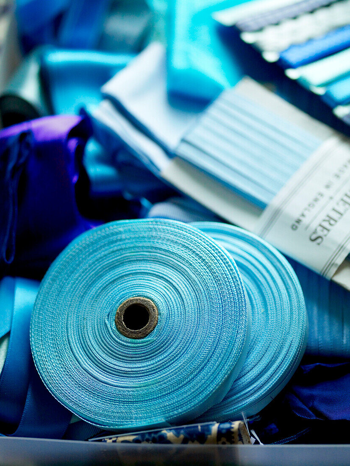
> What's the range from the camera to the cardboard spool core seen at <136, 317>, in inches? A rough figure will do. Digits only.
12
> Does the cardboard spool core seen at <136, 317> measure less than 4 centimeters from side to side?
yes
